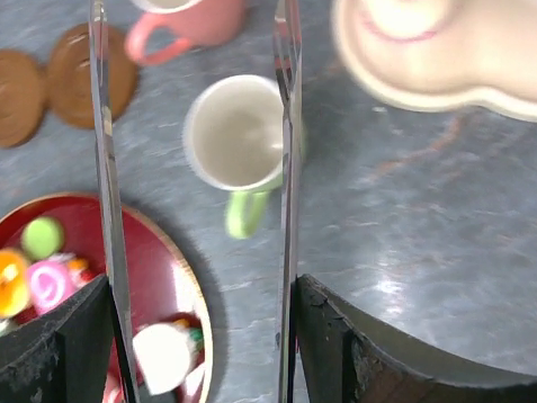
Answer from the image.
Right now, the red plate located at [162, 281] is 29.5 centimetres from the gripper tips.
